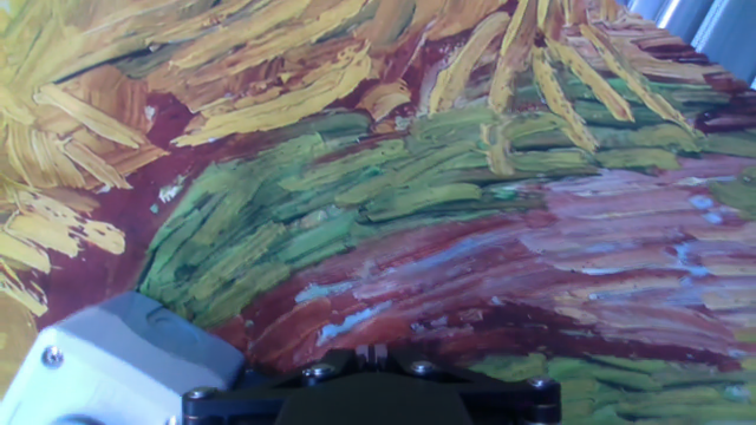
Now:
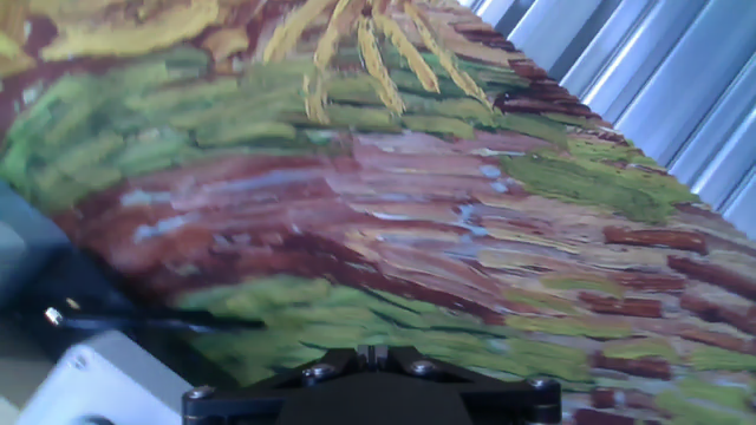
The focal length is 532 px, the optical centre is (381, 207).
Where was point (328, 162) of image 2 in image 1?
[521, 219]
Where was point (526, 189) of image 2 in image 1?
[742, 216]
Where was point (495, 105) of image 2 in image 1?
[696, 127]
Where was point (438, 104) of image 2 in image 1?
[634, 134]
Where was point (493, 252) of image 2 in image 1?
[717, 291]
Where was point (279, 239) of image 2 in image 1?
[479, 315]
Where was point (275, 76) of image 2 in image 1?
[446, 129]
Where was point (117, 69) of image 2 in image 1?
[266, 147]
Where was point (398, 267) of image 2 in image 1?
[618, 326]
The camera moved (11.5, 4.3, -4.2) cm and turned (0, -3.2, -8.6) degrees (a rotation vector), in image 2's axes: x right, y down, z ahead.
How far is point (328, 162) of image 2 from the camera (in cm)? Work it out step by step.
In image 1: (521, 219)
Lens distortion: small
With the camera's turn undone = (521, 219) rotated by (0, 3.2, 8.6) degrees = (550, 243)
Parallax in x = 550 - 328 = 222 px
Pixels from centre = 550 - 381 = 169 px
Depth = (focal length × move right - pixels from centre × move ahead) / parallax = (532 × 11.5 - 169 × (-4.2)) / 222 = (6118 - (-709.8)) / 222 = 6827.8 / 222 = 30.8 cm
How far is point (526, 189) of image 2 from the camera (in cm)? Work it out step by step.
In image 1: (742, 216)
Lens distortion: small
With the camera's turn undone = (742, 216) rotated by (0, 3.2, 8.6) degrees = (781, 275)
Parallax in x = 781 - 526 = 255 px
Pixels from centre = 781 - 381 = 400 px
Depth = (focal length × move right - pixels from centre × move ahead) / parallax = (532 × 11.5 - 400 × (-4.2)) / 255 = (6118 - (-1680)) / 255 = 7798 / 255 = 30.6 cm
